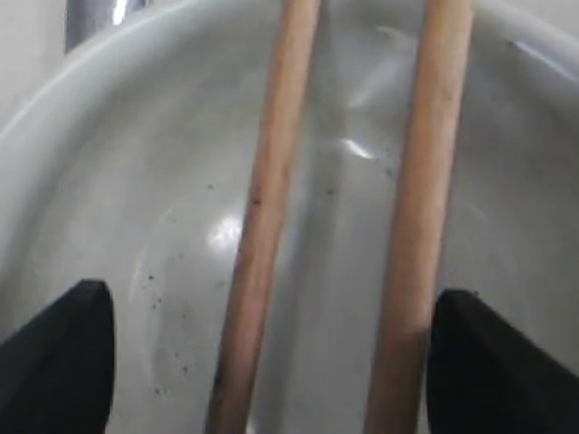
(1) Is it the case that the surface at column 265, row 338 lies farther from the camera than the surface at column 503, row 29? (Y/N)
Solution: Y
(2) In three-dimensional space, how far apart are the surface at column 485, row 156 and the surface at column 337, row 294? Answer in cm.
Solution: 4.2
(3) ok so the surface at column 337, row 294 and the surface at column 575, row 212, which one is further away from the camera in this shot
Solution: surface at column 337, row 294
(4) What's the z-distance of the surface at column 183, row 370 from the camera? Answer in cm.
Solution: 15.8
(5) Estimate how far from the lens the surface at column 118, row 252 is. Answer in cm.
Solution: 15.3
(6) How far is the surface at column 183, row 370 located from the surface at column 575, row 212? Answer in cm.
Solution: 8.2
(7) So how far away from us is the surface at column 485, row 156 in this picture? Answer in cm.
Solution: 14.9
